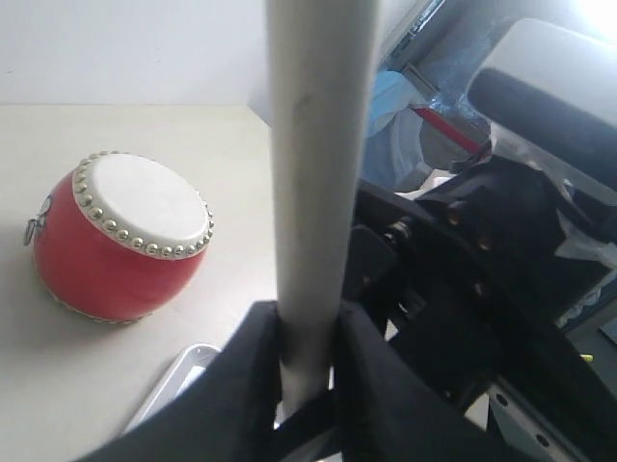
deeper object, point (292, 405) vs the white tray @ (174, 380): white tray @ (174, 380)
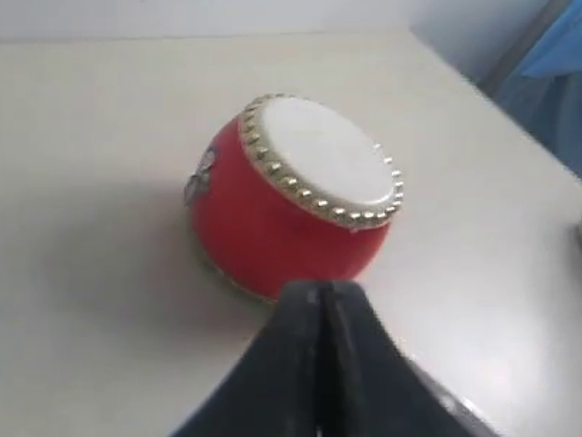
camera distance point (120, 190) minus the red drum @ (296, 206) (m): 0.076
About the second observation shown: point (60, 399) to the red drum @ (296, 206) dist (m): 0.162
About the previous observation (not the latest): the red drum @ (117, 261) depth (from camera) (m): 0.362
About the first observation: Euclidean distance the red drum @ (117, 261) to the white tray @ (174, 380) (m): 0.123
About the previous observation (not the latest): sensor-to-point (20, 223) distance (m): 0.438
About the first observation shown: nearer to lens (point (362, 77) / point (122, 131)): point (362, 77)
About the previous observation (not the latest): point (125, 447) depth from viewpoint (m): 0.060
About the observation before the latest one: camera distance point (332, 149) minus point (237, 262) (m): -0.527
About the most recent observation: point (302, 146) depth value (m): 0.454
